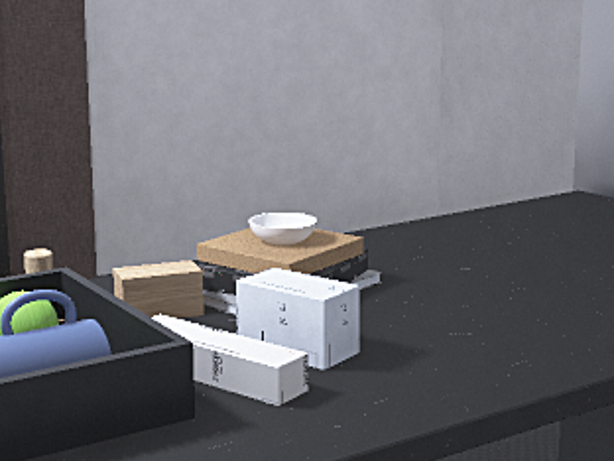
Is the distance from the camera to the bowl at [282, 221] smaller than the distance from the camera to point [124, 400]? Answer yes or no.
No.
camera distance: the box at [245, 363] less than point [353, 274]? Answer yes or no.
Yes.
how about the block at [162, 288], is it farther than 1 m from the camera
Answer yes or no.
Yes.
how far apart the block at [162, 288] and the bowl at [282, 221]
Use m.
0.21 m.
Give me the range from the camera to point [353, 268]. Use m.
1.45 m.
